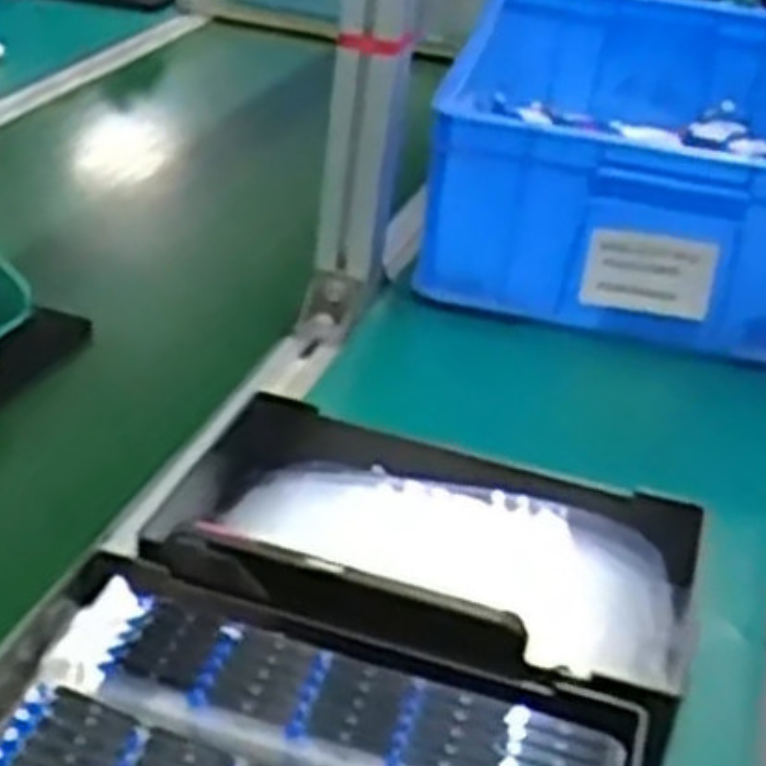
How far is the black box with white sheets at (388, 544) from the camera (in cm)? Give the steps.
Endpoints: (168, 493), (688, 630)
Actual size ≈ 26.7 cm
Apparent size = √((688 - 168)² + (630 - 493)²) = 538 px
Focal length ≈ 1360 px
Depth = focal length × actual size / apparent size = 1360 × 26.7 / 538 = 67.5 cm
